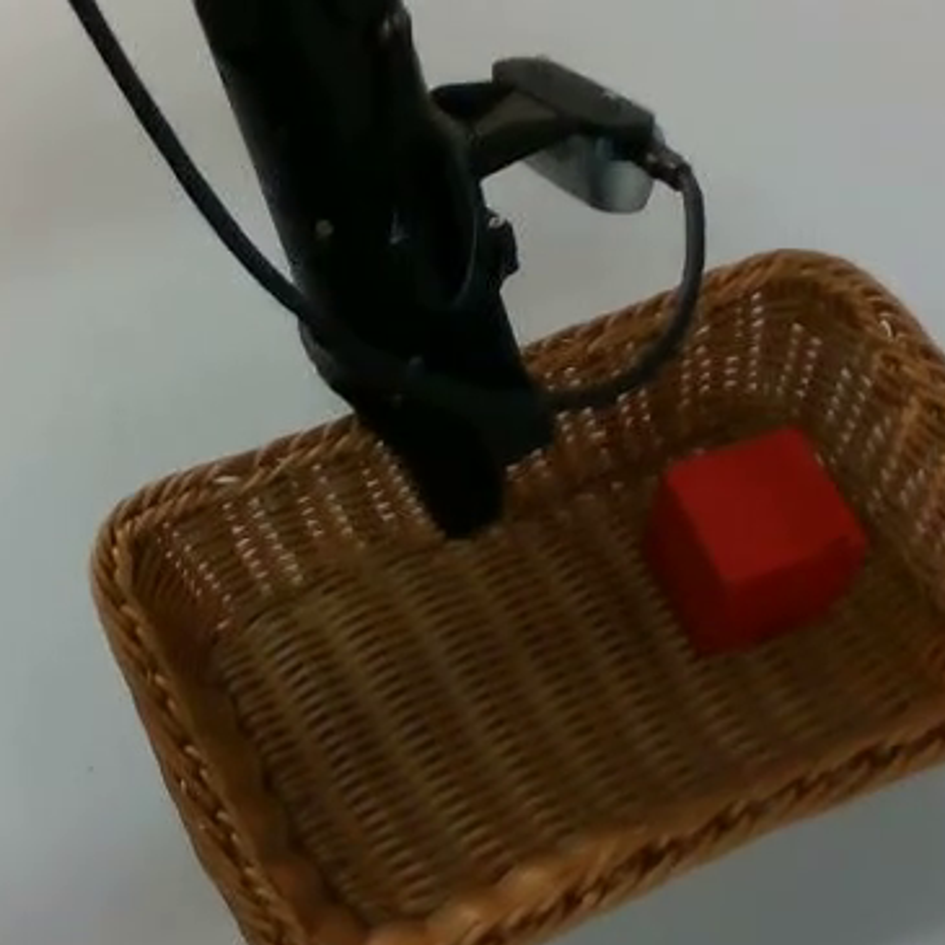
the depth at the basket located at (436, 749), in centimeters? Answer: Approximately 53.0 centimeters.
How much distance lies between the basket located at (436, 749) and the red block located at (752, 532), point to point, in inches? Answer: That's roughly 4.9 inches.
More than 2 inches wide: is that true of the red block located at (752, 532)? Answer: Yep
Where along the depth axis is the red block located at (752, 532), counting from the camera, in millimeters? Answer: I'd say 504 millimeters.
